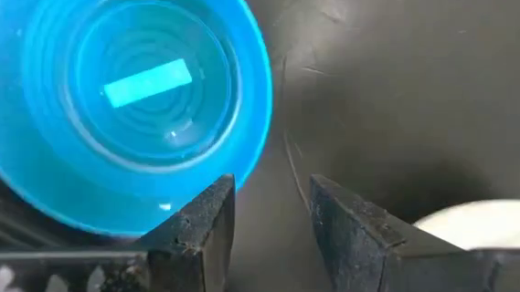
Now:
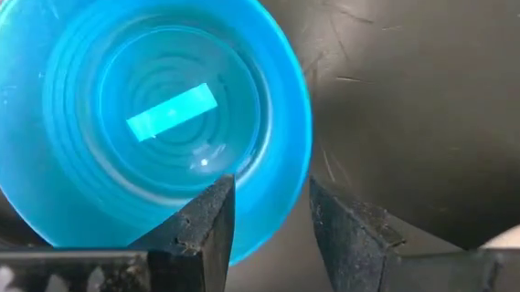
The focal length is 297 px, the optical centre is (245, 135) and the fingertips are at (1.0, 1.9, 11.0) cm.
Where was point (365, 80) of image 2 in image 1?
[329, 73]
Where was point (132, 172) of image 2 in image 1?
[105, 137]
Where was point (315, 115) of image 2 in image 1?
[278, 100]
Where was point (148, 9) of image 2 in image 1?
out of view
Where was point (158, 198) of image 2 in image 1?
[130, 164]
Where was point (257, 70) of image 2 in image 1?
[231, 53]
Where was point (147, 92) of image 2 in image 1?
[126, 61]
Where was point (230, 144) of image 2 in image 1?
[201, 119]
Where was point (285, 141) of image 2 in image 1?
[249, 121]
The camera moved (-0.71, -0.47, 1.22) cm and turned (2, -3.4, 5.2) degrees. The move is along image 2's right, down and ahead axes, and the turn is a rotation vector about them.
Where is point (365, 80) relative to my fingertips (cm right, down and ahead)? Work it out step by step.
Match in image 1: (329, 73)
Lens distortion: small
Without the rotation = (329, 73) rotated by (-2, 3.4, -5.2) degrees = (342, 74)
Parallax in x = 342 - 365 = -23 px
Pixels from centre = 342 - 245 = 97 px
Depth = (focal length * move right - pixels from centre * move ahead) / parallax = (297 * (-0.71) - 97 * 1.22) / (-23) = (-210.87 - 118.34) / (-23) = -329.21 / (-23) = 14.3 cm
Right of the camera = (x - centre x) * depth / focal length = (365 - 245) * 14.3 / 297 = 5.8 cm
Down from the camera = (y - centre y) * depth / focal length = (80 - 135) * 14.3 / 297 = -2.6 cm
From the fingertips = (right, down, depth) - fingertips = (5.8, -2.6, 14.3) - (1.0, 1.9, 11.0) = (4.8, -4.5, 3.3) cm
Would the fingertips close on that exact spot? no
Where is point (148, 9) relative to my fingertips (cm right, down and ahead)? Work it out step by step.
Match in image 1: out of view, so can't triangulate
Depth ~ 12.6 cm
Right of the camera = (x - centre x) * depth / focal length = (148 - 245) * 12.6 / 297 = -4.1 cm
Down from the camera = (y - centre y) * depth / focal length = (9 - 135) * 12.6 / 297 = -5.3 cm
From the fingertips = (right, down, depth) - fingertips = (-4.1, -5.3, 12.6) - (1.0, 1.9, 11.0) = (-5.1, -7.2, 1.6) cm
Would the fingertips close on that exact spot? no
